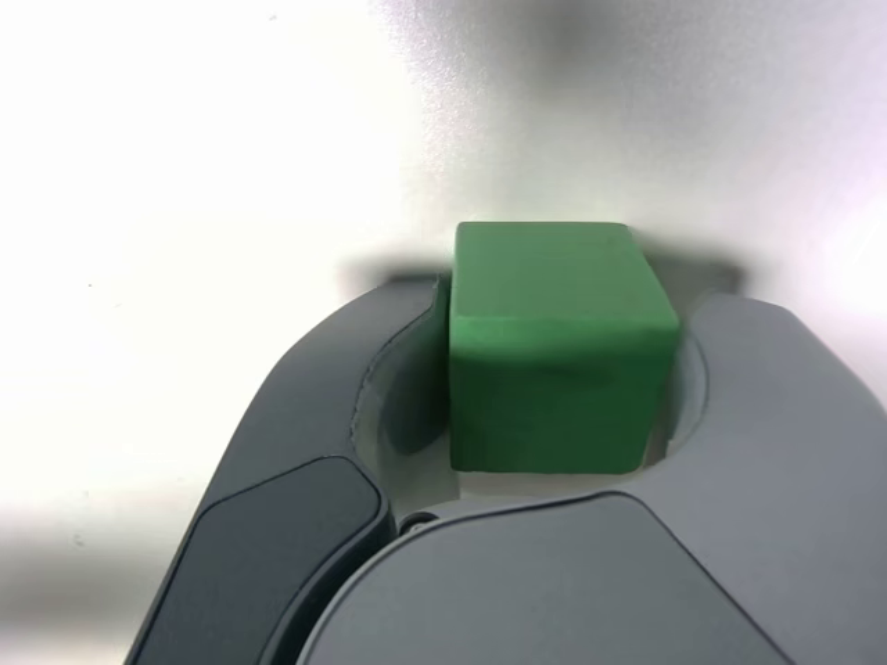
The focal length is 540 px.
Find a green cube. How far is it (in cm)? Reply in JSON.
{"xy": [564, 326], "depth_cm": 9.0}
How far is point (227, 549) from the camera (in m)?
0.066
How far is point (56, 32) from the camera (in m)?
0.105
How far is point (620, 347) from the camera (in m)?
0.091
